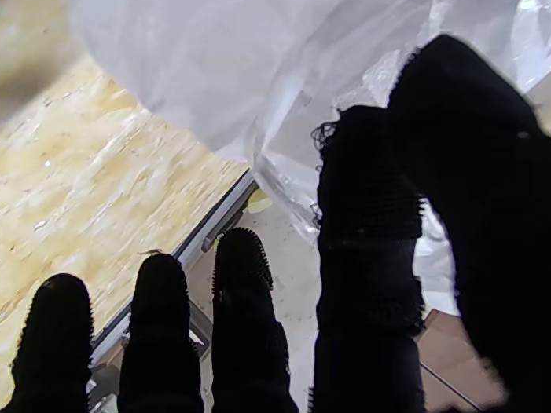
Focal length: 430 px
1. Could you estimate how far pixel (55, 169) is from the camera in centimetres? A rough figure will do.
22cm
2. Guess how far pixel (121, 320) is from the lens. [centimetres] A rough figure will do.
60cm
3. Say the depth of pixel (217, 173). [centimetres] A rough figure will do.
48cm
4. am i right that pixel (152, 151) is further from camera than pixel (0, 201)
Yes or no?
Yes
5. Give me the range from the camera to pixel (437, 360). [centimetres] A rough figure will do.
57cm
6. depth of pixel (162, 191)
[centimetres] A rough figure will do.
37cm
